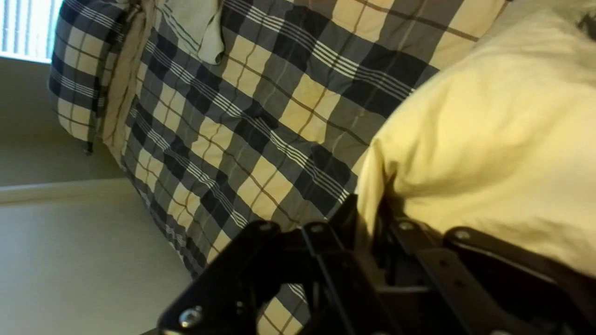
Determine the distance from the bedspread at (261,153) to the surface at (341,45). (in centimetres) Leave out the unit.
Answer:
40.3
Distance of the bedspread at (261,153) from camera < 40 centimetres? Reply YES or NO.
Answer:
NO
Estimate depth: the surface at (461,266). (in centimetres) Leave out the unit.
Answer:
9.7
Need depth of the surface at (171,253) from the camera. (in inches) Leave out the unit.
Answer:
62.2
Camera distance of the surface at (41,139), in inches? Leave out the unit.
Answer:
71.3
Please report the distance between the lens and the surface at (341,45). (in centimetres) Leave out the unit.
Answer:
86.6
